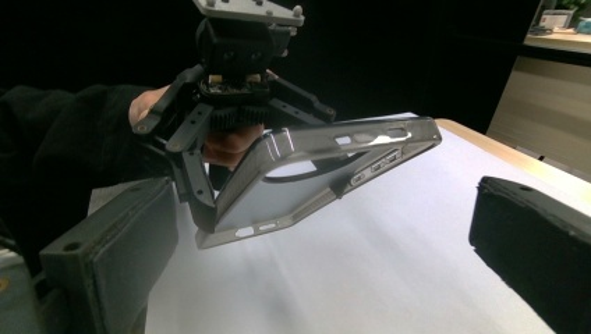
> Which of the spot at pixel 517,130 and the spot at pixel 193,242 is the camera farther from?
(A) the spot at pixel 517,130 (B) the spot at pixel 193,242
(A)
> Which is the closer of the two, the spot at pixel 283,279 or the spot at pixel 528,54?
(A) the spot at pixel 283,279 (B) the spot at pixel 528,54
(A)
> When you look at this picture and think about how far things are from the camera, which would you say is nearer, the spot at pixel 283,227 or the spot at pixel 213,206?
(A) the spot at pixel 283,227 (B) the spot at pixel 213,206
(B)
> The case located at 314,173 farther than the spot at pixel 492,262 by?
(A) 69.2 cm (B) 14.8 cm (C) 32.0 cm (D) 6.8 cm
(D)
